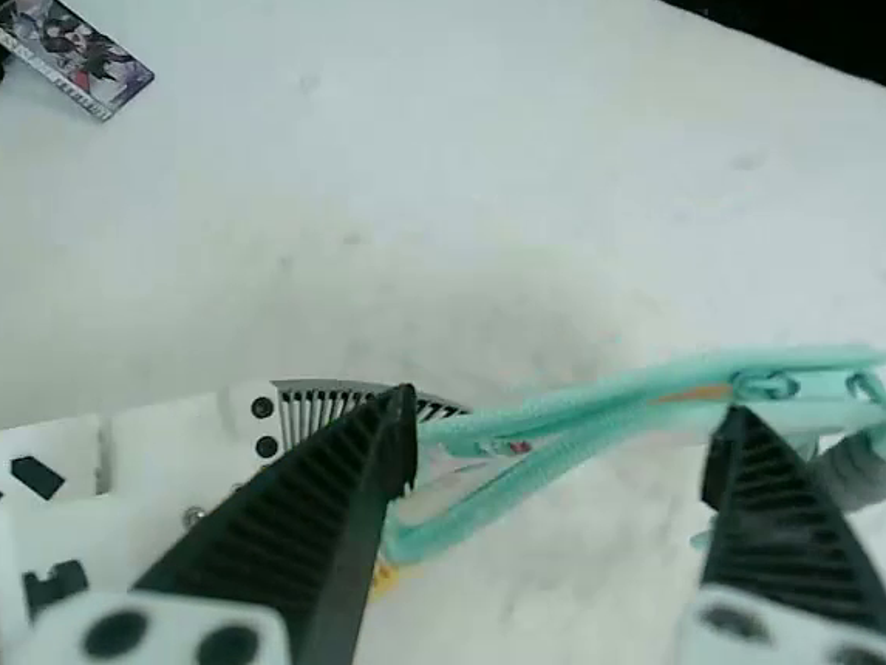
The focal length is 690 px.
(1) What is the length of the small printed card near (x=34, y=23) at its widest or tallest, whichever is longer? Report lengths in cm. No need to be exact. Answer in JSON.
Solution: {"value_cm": 10}
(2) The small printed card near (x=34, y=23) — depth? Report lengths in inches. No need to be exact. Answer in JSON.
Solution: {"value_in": 18}
